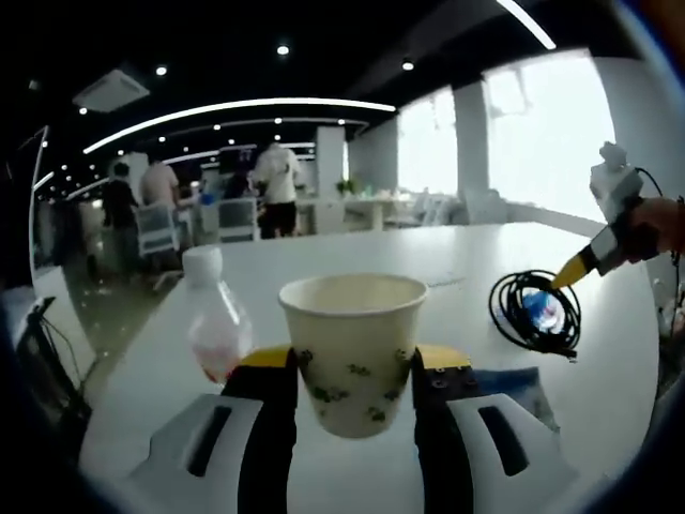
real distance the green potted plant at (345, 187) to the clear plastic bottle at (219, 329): 361.2 cm
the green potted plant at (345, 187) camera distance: 359.1 cm
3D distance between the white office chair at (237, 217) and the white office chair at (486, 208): 221.0 cm
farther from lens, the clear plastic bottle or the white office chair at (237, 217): the white office chair
